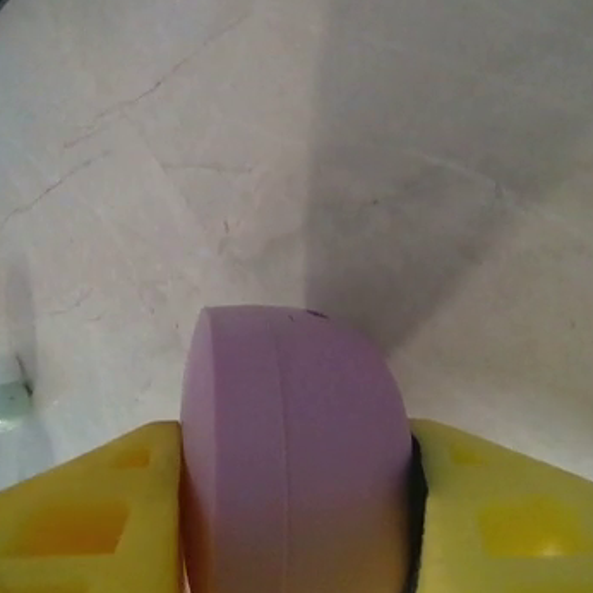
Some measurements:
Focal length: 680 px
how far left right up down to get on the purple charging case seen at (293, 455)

0 mm left; 16 mm up

